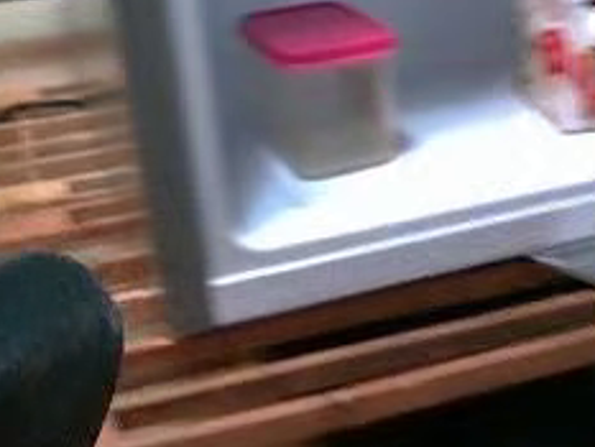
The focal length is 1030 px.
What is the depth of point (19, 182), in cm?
63.5
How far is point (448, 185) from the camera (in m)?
0.495
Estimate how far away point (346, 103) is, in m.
0.495
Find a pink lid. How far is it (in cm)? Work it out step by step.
Location: (320, 34)
Endpoints: (247, 40), (392, 30)
Size in the image = √((392 − 247)² + (40 − 30)²) = 145 px
True size ≈ 7.1 cm
Distance = focal length × true size ÷ size in the image = 1030 × 7.1 ÷ 145 = 50.4 cm
